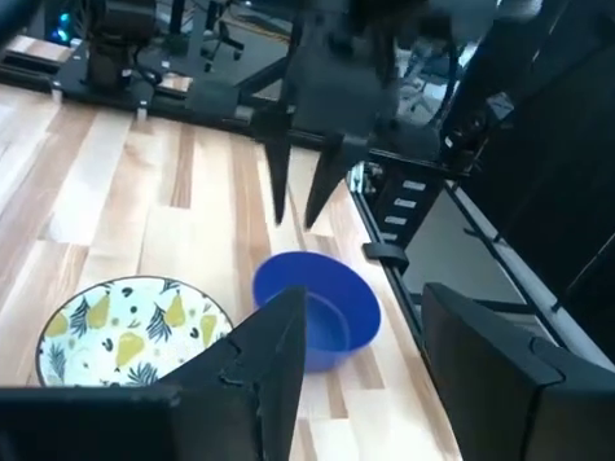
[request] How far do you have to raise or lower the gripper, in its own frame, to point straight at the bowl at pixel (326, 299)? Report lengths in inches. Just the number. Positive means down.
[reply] 6.2
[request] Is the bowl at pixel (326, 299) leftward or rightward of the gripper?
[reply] left
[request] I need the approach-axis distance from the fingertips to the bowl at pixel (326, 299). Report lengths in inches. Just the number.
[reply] 11.3
